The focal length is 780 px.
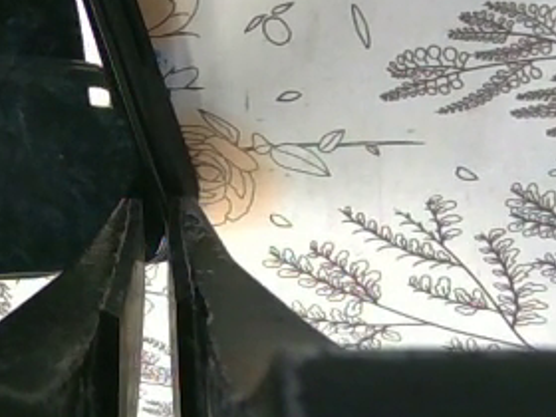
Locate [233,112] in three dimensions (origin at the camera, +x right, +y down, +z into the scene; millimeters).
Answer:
(-9, -19, 149)

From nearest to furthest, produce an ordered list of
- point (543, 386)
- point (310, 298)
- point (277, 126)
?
point (543, 386), point (277, 126), point (310, 298)

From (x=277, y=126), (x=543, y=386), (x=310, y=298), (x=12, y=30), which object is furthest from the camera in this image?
(x=310, y=298)

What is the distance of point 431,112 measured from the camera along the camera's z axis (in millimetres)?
145

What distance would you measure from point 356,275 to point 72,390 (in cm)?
10.7

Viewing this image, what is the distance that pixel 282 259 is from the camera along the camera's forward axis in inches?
6.74

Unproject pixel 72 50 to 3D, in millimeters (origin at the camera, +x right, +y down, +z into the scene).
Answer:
(-36, -28, 131)

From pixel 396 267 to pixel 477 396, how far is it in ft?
0.442

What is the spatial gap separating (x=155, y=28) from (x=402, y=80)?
4.5 cm

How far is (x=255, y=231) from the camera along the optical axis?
167 mm

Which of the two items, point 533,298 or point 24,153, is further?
point 533,298

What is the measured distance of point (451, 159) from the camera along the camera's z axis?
0.151 m

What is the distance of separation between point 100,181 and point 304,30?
0.048 m

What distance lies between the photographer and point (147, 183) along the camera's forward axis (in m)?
0.147

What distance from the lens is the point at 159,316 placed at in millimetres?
188

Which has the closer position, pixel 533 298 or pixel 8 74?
pixel 8 74

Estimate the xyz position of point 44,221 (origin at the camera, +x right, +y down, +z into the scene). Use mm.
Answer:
(-47, 3, 155)

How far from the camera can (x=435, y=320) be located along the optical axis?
0.177 metres

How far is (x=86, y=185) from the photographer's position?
0.485 ft

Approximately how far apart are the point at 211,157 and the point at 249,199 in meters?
0.012

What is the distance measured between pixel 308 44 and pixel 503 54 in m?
0.033

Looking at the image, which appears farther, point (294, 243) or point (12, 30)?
point (294, 243)

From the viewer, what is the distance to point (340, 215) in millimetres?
162
